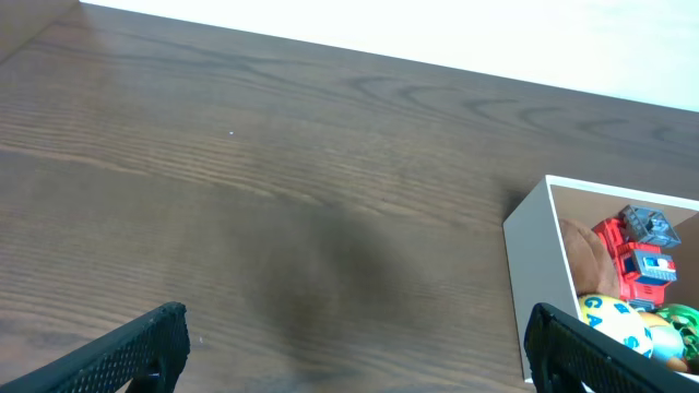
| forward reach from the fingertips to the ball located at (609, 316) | 153 millimetres |
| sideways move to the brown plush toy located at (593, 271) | right: 229 millimetres |
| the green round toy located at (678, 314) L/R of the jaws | right |
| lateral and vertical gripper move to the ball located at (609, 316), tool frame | right: 219 millimetres / down: 150 millimetres |
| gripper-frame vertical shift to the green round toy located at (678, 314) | down: 188 millimetres |
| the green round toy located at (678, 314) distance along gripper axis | 194 millimetres |
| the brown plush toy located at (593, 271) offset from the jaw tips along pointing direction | 199 millimetres |
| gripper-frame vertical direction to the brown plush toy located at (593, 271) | down |
